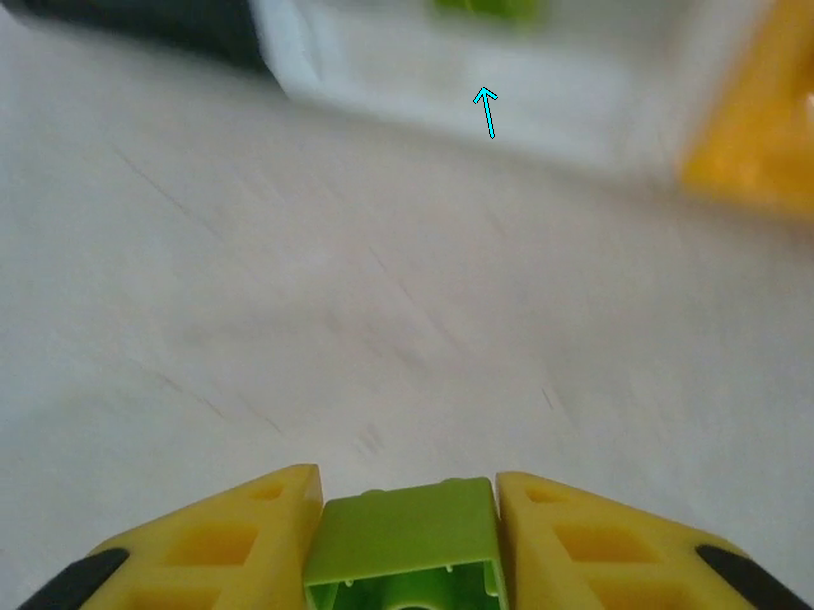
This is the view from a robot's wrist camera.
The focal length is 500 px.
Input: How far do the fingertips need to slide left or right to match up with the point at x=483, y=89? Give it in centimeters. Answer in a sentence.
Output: Measured left/right from the fingertips, the point at x=483, y=89 sits 2.0 centimetres to the right.
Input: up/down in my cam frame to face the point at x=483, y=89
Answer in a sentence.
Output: Per the wrist feed, pointing the jaws at the point at x=483, y=89 needs a move up.
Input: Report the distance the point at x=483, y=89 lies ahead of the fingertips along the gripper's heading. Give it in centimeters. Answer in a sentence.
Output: Along the gripper's pointing direction, the point at x=483, y=89 lies ahead of the fingertips by 7.5 centimetres.
